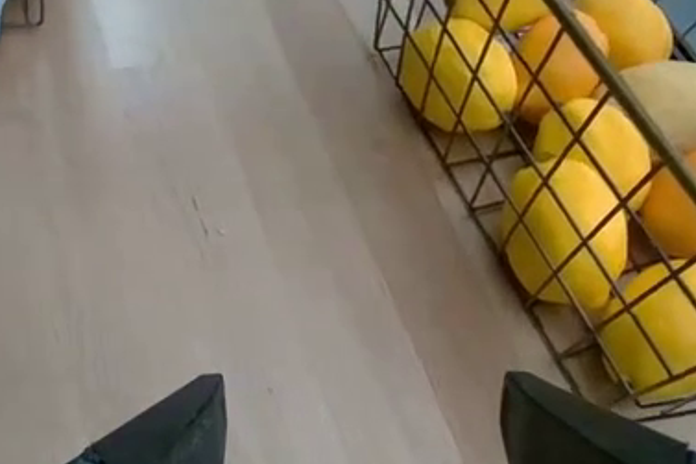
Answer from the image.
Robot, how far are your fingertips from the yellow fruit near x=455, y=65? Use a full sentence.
The separation between the fingertips and the yellow fruit near x=455, y=65 measures 246 millimeters.

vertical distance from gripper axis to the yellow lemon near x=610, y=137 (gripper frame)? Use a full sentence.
The tool-frame vertical offset from the gripper line to the yellow lemon near x=610, y=137 comes out to 32 millimeters up.

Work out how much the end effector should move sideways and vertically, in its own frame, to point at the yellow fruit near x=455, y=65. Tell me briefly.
Shift 66 millimeters right and 64 millimeters up.

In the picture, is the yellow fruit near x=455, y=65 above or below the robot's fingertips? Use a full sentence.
The yellow fruit near x=455, y=65 appears above the robot's fingertips in the picture.

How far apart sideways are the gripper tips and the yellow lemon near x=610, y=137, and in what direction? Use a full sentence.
The left/right gap between the gripper fingers and the yellow lemon near x=610, y=137 measures 135 millimeters right.

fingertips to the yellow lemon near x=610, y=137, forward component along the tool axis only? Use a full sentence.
The yellow lemon near x=610, y=137 lies ahead of the gripper tips, along the gripper axis, by 198 millimeters.

